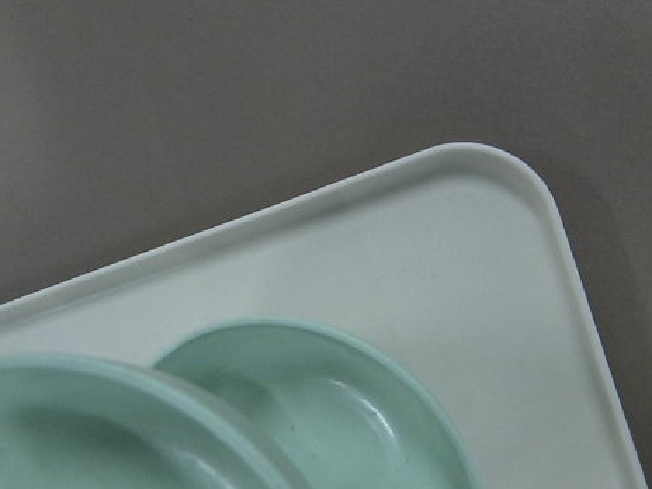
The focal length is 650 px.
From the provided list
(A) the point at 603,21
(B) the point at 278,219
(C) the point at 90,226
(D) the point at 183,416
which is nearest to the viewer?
(D) the point at 183,416

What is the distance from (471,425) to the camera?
0.24 metres

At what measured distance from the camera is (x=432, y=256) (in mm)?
244

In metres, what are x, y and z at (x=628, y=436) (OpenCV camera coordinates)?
(0.104, 0.066, 0.226)

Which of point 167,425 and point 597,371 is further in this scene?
point 597,371

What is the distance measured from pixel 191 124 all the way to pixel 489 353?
15.1cm

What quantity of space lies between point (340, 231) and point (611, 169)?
98 millimetres

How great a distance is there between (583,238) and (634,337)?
0.04m

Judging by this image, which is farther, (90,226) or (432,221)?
(90,226)

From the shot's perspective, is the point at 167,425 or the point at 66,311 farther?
the point at 66,311

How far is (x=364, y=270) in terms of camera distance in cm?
25.2

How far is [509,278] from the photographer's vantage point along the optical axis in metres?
0.24

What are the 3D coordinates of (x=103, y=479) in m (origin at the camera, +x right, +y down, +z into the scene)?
(-0.064, 0.067, 0.181)

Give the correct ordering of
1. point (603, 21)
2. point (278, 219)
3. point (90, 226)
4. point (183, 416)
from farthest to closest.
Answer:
point (90, 226) > point (278, 219) > point (603, 21) > point (183, 416)

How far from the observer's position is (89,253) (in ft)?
0.95

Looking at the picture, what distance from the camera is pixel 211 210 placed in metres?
0.27

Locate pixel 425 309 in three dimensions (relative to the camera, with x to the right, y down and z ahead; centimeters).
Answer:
(3.7, 2.5, 24.6)

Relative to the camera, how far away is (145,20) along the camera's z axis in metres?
0.28

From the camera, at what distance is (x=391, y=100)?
249mm

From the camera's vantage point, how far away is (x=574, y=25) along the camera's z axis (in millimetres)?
230

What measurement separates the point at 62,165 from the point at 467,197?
179mm

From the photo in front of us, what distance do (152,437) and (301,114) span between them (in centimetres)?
13.8

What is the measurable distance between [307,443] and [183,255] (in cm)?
9.3
